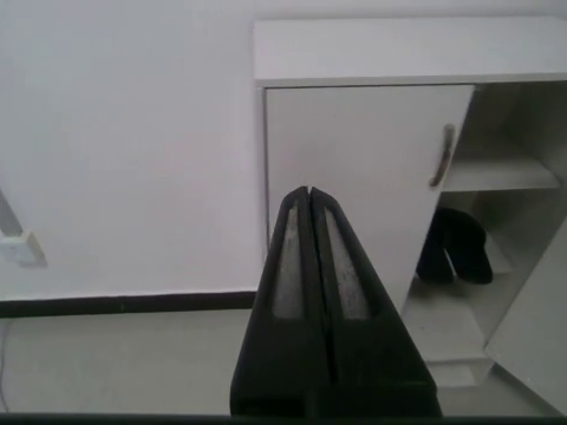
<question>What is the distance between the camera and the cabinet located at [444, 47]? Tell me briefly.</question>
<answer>I'd say 464 millimetres.</answer>
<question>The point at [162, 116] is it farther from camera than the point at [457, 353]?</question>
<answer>No</answer>
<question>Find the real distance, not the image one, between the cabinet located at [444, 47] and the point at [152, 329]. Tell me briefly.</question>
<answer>Around 872 millimetres.</answer>
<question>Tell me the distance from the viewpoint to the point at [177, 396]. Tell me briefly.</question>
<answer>The depth is 852 millimetres.</answer>
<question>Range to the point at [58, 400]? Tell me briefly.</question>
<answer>I'd say 840 millimetres.</answer>
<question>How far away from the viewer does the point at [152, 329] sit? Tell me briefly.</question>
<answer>Close to 962 millimetres.</answer>
